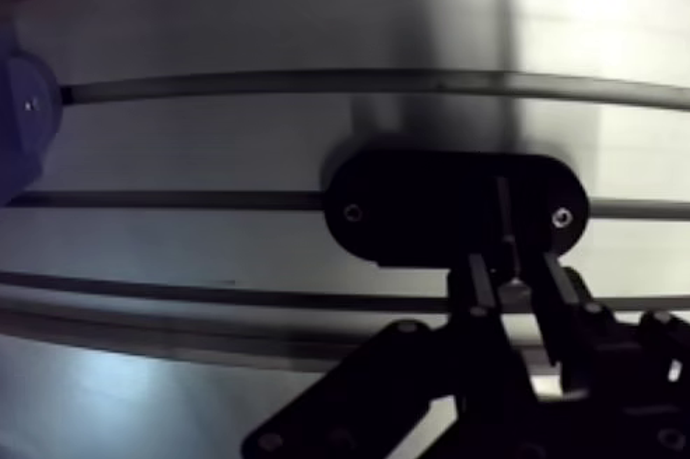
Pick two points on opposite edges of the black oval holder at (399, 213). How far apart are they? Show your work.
Actual size ≈ 10.4 cm
Edge pixels: (323, 206), (588, 213)
Size in pixels = sqrt((588 - 323)^2 + (213 - 206)^2) = 265 px
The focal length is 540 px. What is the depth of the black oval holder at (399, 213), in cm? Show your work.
Depth = focal length * actual size / size in pixels = 540 * 10.4 / 265 = 21.2 cm
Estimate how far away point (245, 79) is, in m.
0.20
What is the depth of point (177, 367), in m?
0.25
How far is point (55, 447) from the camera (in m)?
0.29
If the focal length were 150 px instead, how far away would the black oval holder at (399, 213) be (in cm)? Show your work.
Depth = focal length * actual size / size in pixels = 150 * 10.4 / 265 = 5.9 cm
